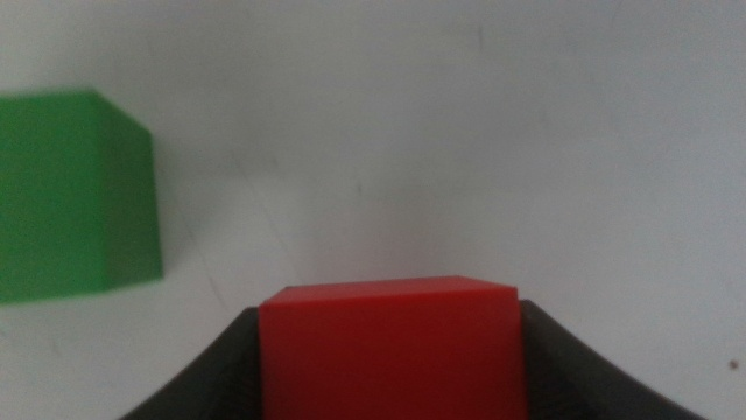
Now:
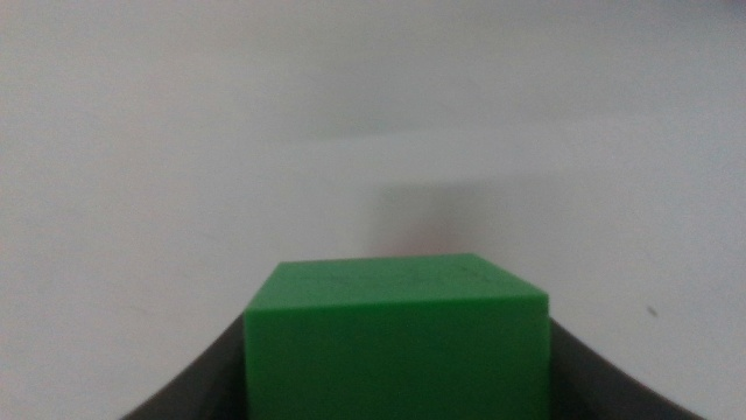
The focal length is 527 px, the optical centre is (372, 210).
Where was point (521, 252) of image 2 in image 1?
[538, 276]
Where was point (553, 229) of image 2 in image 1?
[584, 244]
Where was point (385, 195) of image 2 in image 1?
[348, 189]
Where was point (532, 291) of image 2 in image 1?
on the gripper
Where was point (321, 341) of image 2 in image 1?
moved
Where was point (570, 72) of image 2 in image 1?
[617, 27]
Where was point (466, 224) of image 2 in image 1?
[462, 234]
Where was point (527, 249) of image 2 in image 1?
[547, 271]
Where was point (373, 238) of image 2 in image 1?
[328, 250]
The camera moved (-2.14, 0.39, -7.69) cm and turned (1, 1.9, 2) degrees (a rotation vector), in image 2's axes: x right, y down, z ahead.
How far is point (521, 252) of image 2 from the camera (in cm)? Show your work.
Match in image 1: (538, 276)
Lens distortion: small
Without the rotation = (538, 276) rotated by (-1, -1.9, -2) degrees = (522, 279)
Parallax in y = 279 - 252 = 27 px
Pixels from centre = 279 - 210 = 69 px
Depth = (focal length * move down - pixels from centre * move ahead) / parallax = (527 * 0.39 - 69 * (-7.69)) / 27 = (205.53 - (-530.61)) / 27 = 736.14 / 27 = 27.3 cm
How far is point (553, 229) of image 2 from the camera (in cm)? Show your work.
Match in image 1: (584, 244)
Lens distortion: small
Without the rotation = (584, 244) rotated by (-1, -1.9, -2) degrees = (565, 246)
Parallax in y = 246 - 229 = 17 px
Pixels from centre = 246 - 210 = 36 px
Depth = (focal length * move down - pixels from centre * move ahead) / parallax = (527 * 0.39 - 36 * (-7.69)) / 17 = (205.53 - (-276.84)) / 17 = 482.37 / 17 = 28.4 cm
